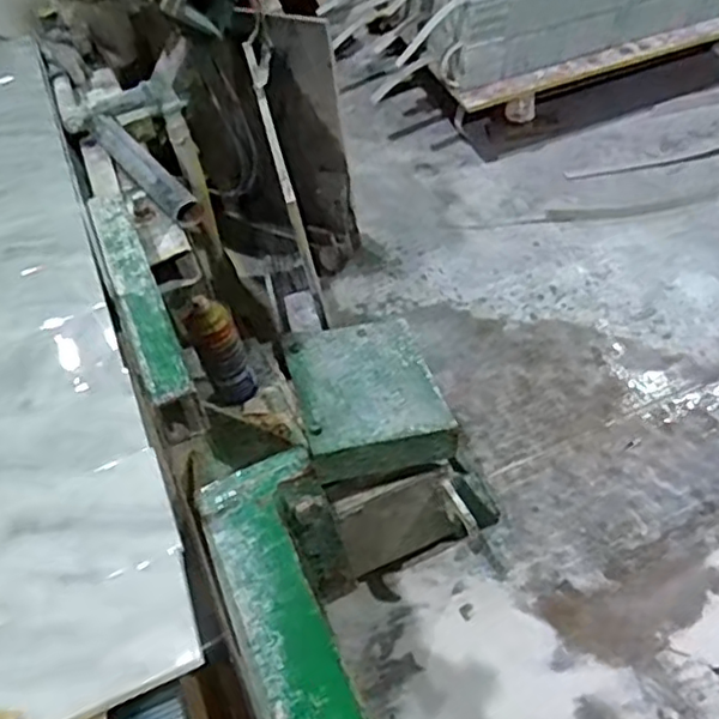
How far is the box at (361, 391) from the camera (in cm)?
112.6
